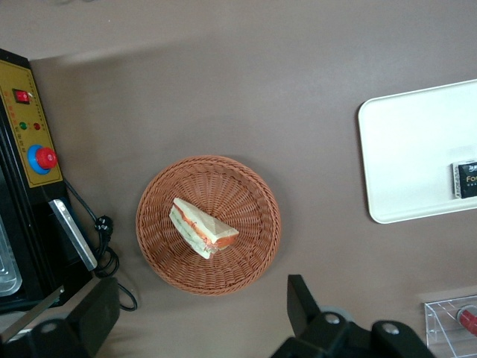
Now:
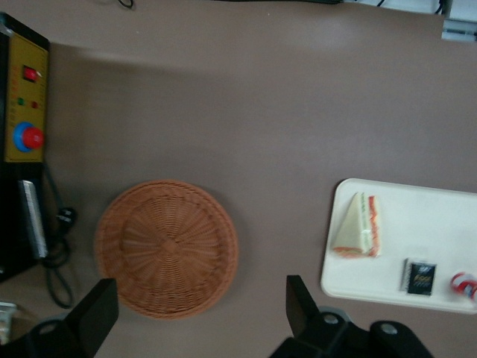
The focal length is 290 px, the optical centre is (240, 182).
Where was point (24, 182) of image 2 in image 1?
[54, 201]
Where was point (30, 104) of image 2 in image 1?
[33, 126]
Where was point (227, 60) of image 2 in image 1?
[207, 18]
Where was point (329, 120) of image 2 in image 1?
[330, 46]
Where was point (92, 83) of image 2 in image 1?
[83, 87]
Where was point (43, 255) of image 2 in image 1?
[95, 266]
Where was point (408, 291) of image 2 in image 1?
[462, 197]
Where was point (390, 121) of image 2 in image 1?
[396, 24]
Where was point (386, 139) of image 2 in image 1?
[396, 46]
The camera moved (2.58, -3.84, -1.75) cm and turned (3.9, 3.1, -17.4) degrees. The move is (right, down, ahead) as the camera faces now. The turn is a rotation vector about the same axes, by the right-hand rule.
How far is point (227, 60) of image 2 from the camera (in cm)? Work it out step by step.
Same point in image 1: (207, 18)
Lens distortion: small
Without the rotation = (207, 18) rotated by (-3.9, -3.1, 17.4) degrees = (239, 38)
Shift in y = 38 - 60 = -22 px
Pixels from centre = 38 - 182 = -144 px
Depth = (focal length * move down - pixels from centre * move ahead) / shift = (290 * (-3.84) - (-144) * (-1.75)) / (-22) = (-1113.6 - 252) / (-22) = -1365.6 / (-22) = 62.1 cm
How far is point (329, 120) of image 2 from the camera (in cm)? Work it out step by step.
Same point in image 1: (330, 46)
Lens distortion: small
Without the rotation = (330, 46) rotated by (-3.9, -3.1, 17.4) degrees = (343, 100)
Shift in y = 100 - 120 = -20 px
Pixels from centre = 100 - 182 = -82 px
Depth = (focal length * move down - pixels from centre * move ahead) / shift = (290 * (-3.84) - (-82) * (-1.75)) / (-20) = (-1113.6 - 143.5) / (-20) = -1257.1 / (-20) = 62.9 cm
